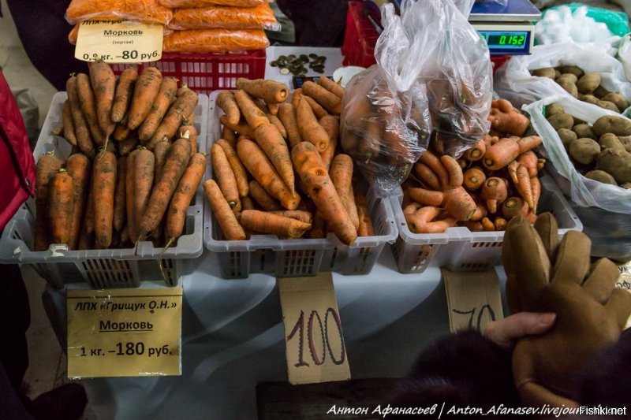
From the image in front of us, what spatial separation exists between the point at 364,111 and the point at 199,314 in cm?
64

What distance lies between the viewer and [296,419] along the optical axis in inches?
49.2

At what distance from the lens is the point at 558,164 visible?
4.11 ft

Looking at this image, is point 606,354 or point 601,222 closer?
point 606,354

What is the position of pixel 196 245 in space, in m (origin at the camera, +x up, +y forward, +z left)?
(-0.07, 0.96, 0.25)

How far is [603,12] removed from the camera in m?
1.92

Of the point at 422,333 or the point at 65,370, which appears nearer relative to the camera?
the point at 422,333

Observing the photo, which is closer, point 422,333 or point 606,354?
point 606,354

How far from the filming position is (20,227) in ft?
3.20

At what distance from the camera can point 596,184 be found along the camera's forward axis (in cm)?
117

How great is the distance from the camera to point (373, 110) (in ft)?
3.58

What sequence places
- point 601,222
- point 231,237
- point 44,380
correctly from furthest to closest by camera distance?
point 44,380 → point 601,222 → point 231,237

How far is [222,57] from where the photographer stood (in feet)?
4.81

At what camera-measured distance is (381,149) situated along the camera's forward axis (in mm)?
1113

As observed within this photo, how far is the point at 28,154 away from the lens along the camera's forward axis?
96 cm

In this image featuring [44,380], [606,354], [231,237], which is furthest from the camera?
[44,380]

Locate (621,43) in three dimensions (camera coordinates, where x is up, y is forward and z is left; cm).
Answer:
(62, 171, -114)

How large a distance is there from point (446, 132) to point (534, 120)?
1.12 ft

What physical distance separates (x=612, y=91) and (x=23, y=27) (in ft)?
7.50

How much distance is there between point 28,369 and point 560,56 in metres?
2.18

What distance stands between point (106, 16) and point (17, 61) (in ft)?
7.00

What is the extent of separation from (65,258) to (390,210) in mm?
714

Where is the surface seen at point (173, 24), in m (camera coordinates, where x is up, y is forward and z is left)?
(0.57, 1.41, 0.44)
